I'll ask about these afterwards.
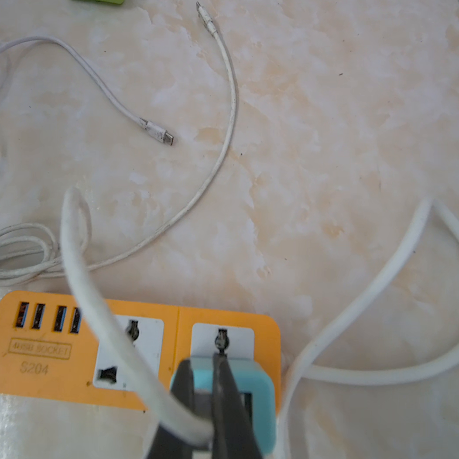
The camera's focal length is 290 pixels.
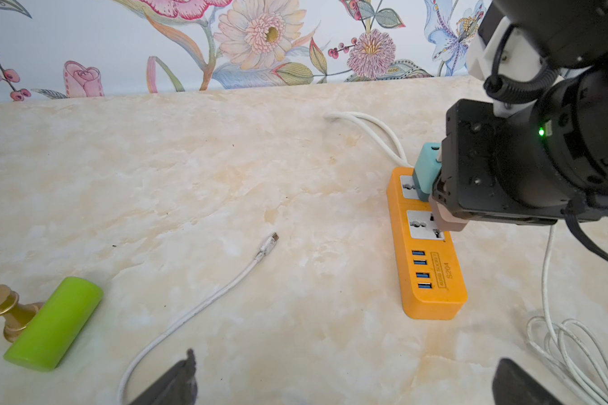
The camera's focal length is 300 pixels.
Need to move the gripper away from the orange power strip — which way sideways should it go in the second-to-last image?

right

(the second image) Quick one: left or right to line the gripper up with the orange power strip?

right

